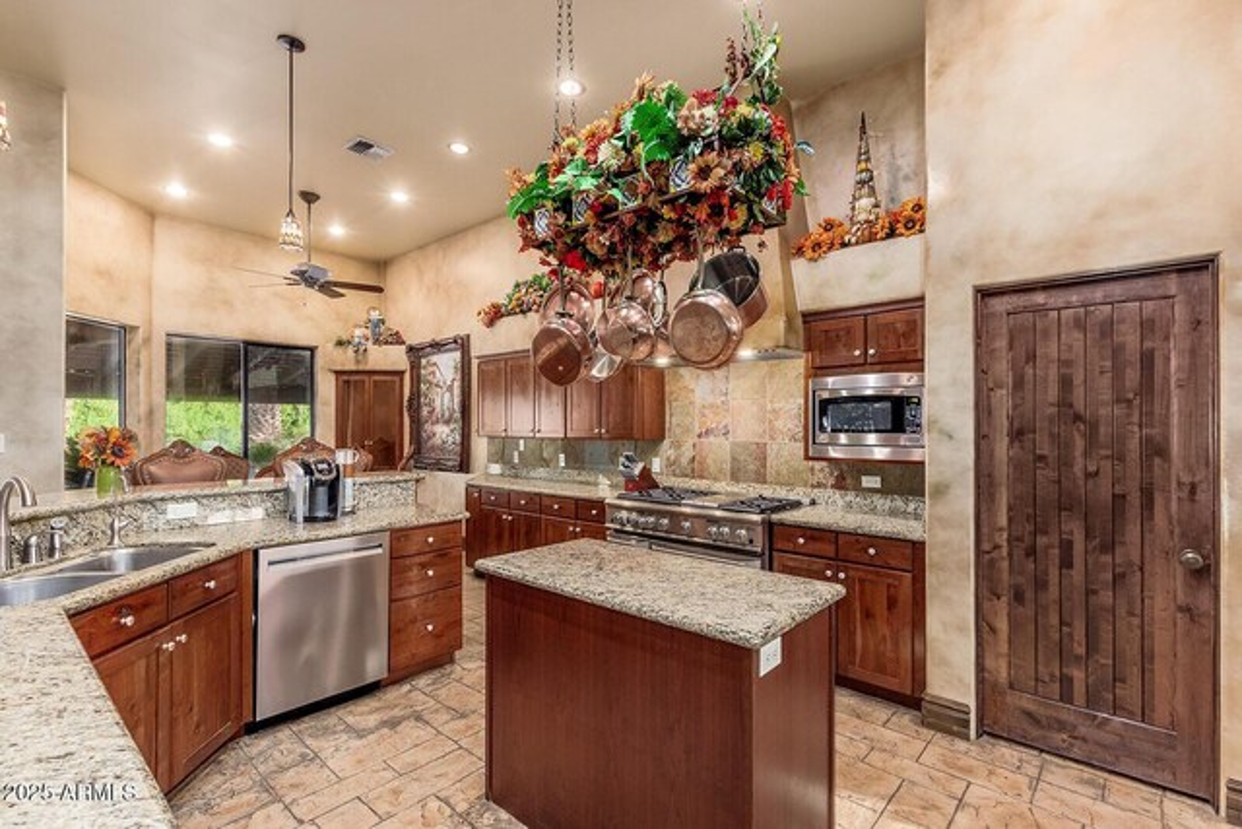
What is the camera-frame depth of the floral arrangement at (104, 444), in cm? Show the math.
Edge pixels: (78, 447), (138, 447)
Actual size across the view ≈ 27.4 cm
Apparent size = 138 − 78 = 60 px
Focal length ≈ 620 px
Depth = focal length × actual size ÷ apparent size = 620 × 27.4 ÷ 60 = 283.1 cm
